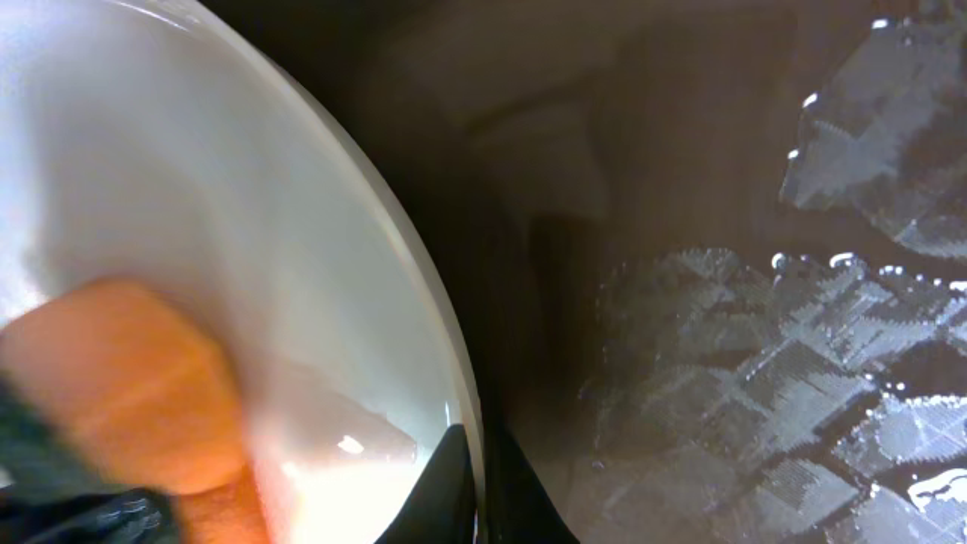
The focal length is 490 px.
Q1. How far into the scene is the wet brown tray at pixel (726, 423), counting from the camera?
A1. 84 millimetres

Q2. Compute the lateral displacement of the wet brown tray at pixel (726, 423) from the center of the fingertips.
A2. 43 millimetres to the right

Q3. need the TCP aimed at the wet brown tray at pixel (726, 423), camera frame up or down?
A3. up

